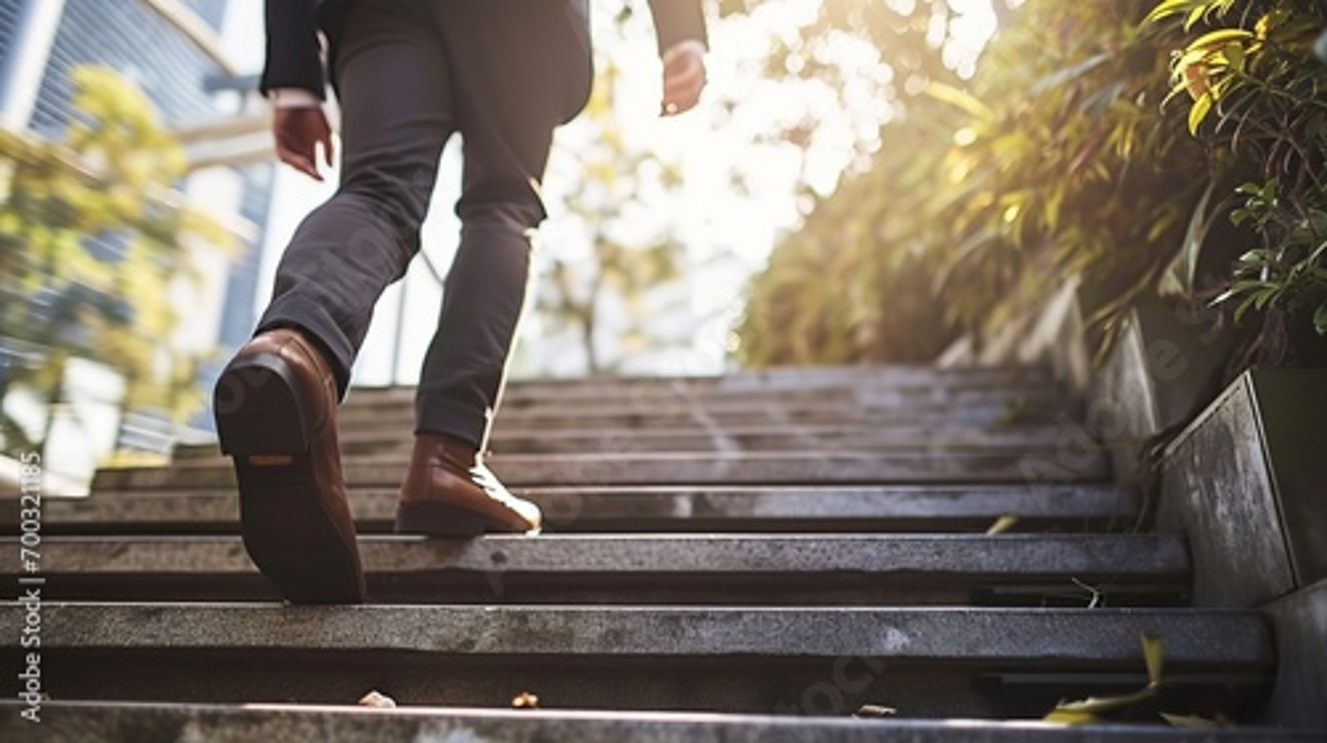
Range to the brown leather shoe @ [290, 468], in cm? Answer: about 109.5 centimetres
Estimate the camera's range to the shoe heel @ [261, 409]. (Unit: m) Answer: about 1.063 metres
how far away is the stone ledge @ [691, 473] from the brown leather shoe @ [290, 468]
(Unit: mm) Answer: about 903 millimetres
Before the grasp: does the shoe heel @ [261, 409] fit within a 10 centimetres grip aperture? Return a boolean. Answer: true
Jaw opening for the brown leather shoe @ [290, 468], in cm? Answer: about 9.7 centimetres
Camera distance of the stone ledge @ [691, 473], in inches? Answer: about 74.9 inches
